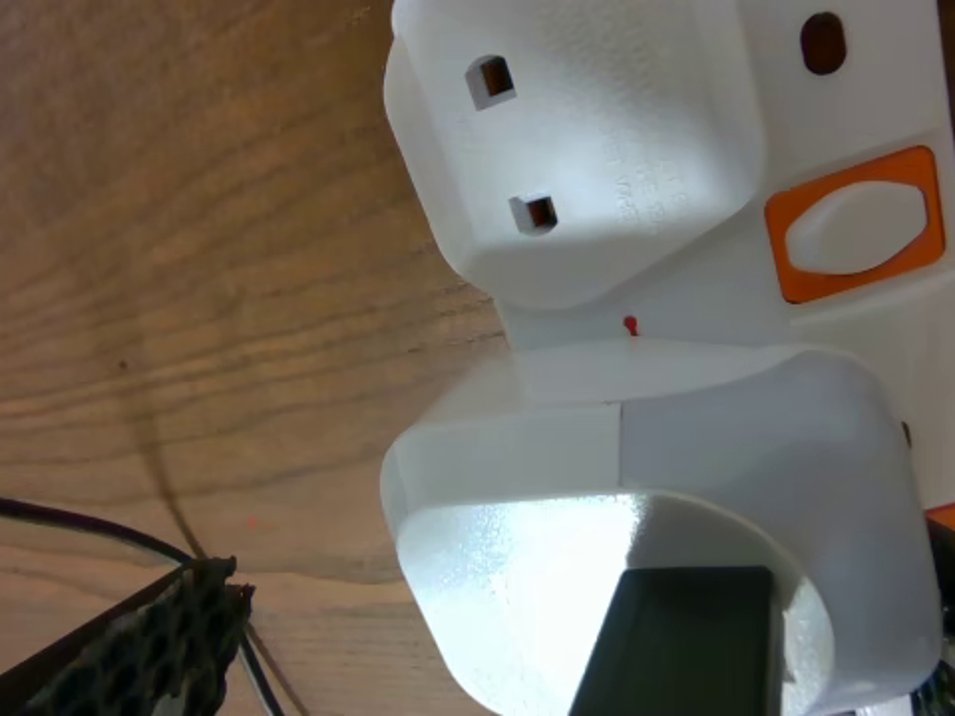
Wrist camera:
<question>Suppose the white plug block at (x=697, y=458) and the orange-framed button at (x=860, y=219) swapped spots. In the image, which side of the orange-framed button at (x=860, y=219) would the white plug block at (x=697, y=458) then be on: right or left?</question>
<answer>right</answer>
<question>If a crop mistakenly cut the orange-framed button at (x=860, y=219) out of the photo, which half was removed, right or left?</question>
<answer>right</answer>
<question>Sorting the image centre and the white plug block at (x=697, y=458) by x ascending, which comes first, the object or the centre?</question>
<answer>the centre</answer>
